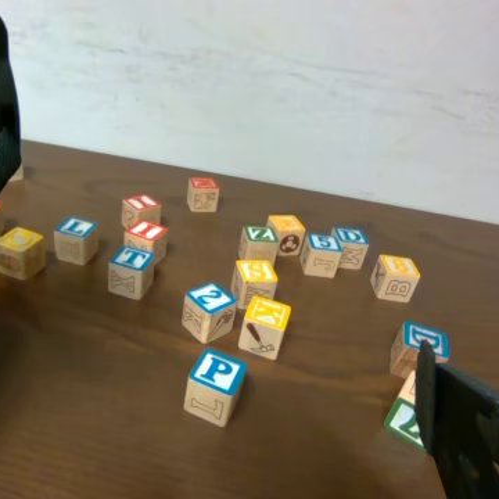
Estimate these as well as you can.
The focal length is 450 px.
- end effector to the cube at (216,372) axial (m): 0.148
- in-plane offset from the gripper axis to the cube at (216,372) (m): 0.017 to the right and 0.113 down
